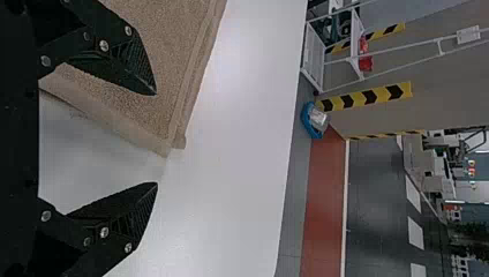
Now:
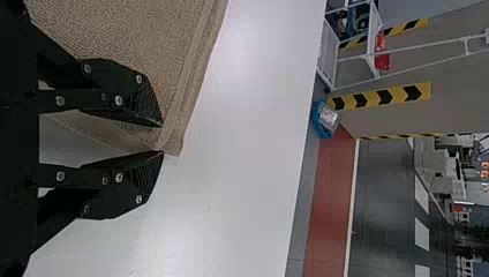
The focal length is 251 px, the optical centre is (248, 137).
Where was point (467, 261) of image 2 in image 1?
[462, 259]
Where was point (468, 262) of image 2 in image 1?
[463, 260]
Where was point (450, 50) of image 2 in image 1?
[426, 51]
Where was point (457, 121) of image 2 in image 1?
[438, 118]
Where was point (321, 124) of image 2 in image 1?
[311, 124]
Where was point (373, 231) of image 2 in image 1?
[367, 229]
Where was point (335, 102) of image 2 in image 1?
[323, 103]
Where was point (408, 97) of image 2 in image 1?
[391, 96]
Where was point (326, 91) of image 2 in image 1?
[315, 94]
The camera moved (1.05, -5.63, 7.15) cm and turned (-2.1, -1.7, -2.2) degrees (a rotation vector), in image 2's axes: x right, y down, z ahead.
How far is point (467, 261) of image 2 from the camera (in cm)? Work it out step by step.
Same point in image 1: (462, 259)
Lens distortion: small
With the camera's turn undone = (462, 259) rotated by (2.1, 1.7, 2.2) degrees = (466, 259)
Parallax in y = 259 − 261 = -2 px, too small to triangulate
Depth ≈ 1088.3 cm
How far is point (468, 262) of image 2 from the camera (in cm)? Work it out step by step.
Same point in image 1: (463, 260)
Lens distortion: small
With the camera's turn undone = (463, 260) rotated by (2.1, 1.7, 2.2) degrees = (467, 260)
Parallax in y = 260 − 262 = -2 px, too small to triangulate
Depth ≈ 1085.7 cm
